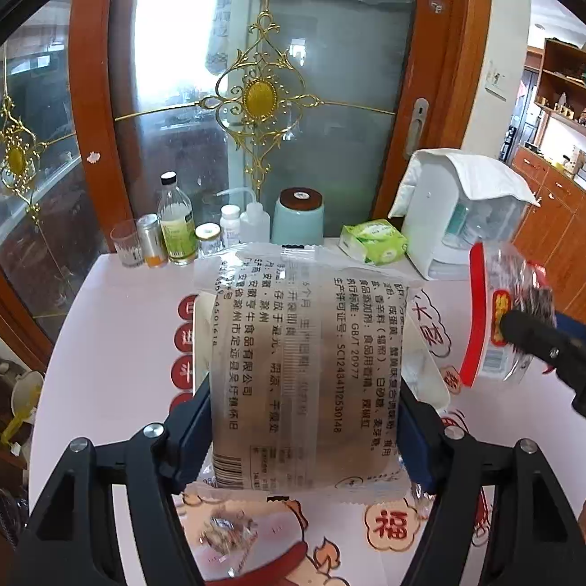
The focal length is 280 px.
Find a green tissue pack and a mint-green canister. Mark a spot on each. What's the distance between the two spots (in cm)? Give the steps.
Green tissue pack: at (373, 240), depth ≈ 57.0 cm
Mint-green canister: at (298, 216), depth ≈ 51.6 cm
Gap across the image ≈ 16.5 cm
Depth gap = 57.0 - 51.6 = 5.4 cm
Straight-line distance = √(gap across the image² + depth gap²) = √(16.5² + 5.4²) = 17.4 cm
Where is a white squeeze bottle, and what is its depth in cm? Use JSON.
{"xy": [254, 222], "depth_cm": 51.8}
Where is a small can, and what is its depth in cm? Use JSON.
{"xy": [150, 240], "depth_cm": 50.4}
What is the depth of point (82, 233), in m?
1.303
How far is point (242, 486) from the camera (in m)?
0.083
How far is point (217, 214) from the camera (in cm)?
59.3
